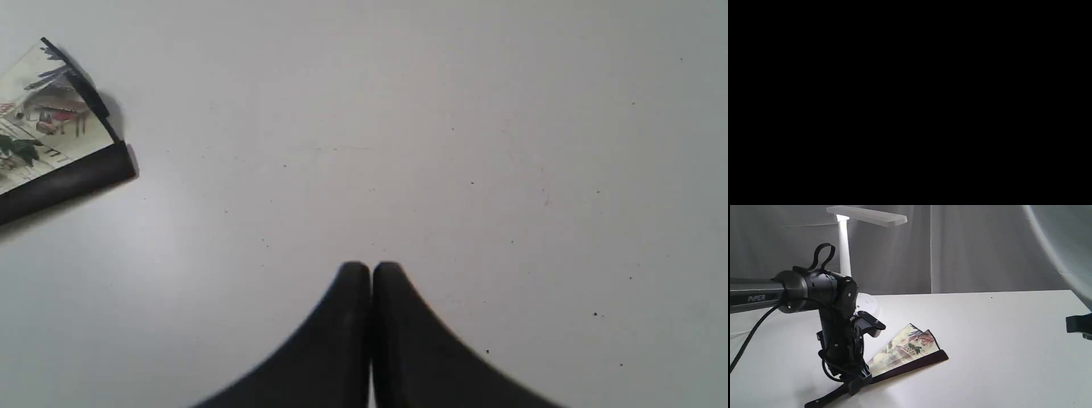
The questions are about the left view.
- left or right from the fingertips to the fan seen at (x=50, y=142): Left.
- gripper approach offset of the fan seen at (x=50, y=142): 0.27 metres.
